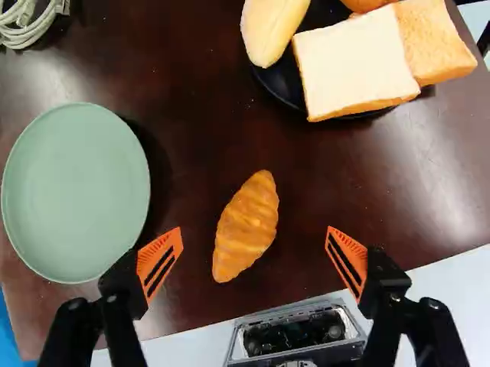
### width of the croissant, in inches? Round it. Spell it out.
Three inches

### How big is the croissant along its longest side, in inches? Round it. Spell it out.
Five inches

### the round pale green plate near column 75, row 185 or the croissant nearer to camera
The croissant

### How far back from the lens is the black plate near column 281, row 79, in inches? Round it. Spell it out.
Nine inches

